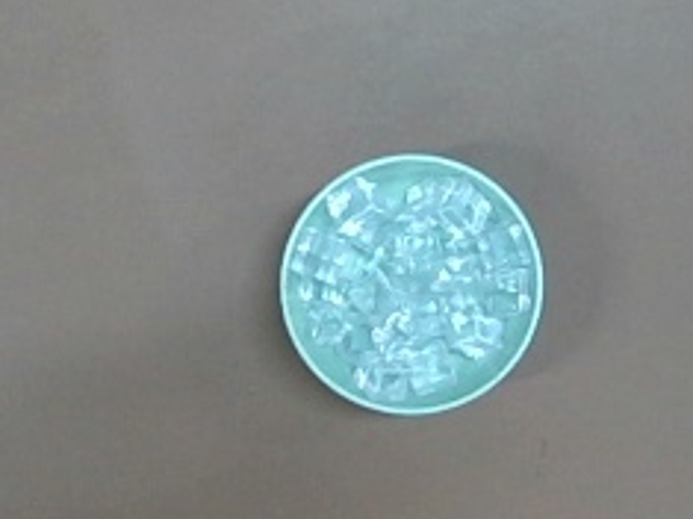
**Let's figure out how wide the green bowl is.**
Around 0.135 metres.

